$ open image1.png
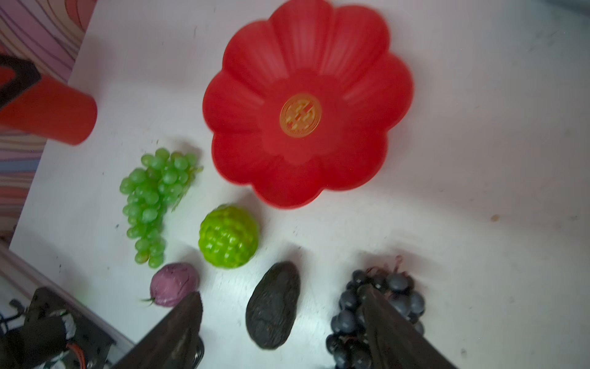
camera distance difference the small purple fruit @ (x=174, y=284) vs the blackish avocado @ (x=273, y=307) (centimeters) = 4.4
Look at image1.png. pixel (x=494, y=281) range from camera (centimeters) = 22.0
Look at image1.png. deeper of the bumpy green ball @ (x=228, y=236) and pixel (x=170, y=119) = pixel (x=170, y=119)
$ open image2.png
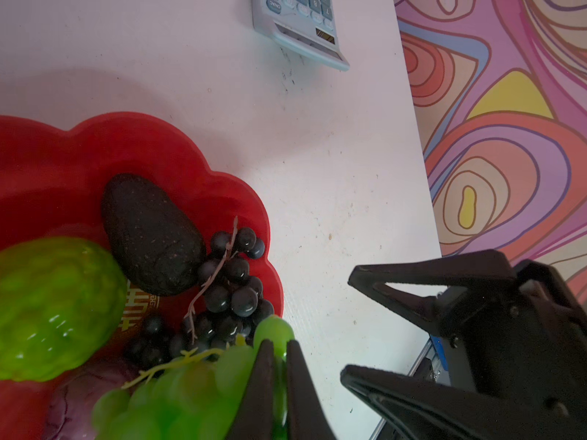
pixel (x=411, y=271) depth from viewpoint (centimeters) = 14.8
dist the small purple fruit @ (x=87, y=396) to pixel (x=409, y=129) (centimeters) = 55.8
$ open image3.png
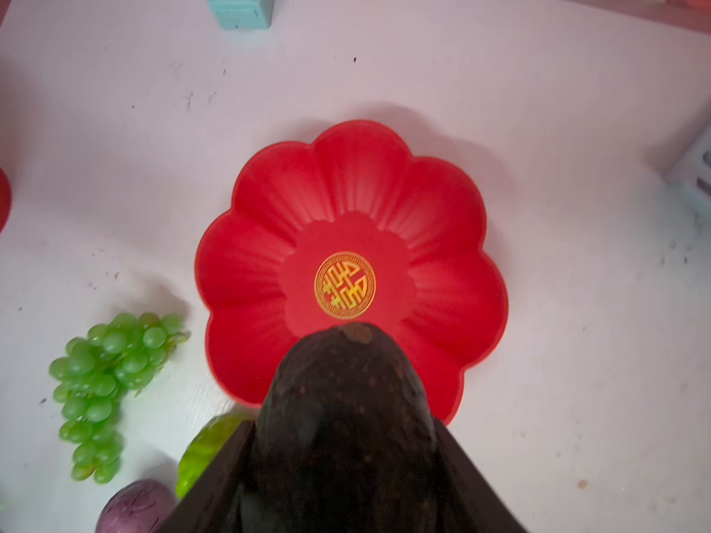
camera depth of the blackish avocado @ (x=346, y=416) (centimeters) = 6.7
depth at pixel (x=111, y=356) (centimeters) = 26.6
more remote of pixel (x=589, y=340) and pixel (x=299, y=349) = pixel (x=589, y=340)
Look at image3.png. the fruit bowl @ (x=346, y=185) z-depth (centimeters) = 28.6
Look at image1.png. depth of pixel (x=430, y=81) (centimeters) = 26.6
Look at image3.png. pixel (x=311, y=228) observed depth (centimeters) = 30.2
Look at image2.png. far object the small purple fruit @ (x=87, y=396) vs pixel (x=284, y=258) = pixel (x=284, y=258)
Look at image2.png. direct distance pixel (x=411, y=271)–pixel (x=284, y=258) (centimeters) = 17.0
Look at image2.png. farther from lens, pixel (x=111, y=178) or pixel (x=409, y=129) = pixel (x=409, y=129)
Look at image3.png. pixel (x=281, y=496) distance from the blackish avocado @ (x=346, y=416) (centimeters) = 2.1
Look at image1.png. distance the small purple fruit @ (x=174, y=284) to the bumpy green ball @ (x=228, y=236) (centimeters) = 10.5
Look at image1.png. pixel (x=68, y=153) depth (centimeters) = 42.2
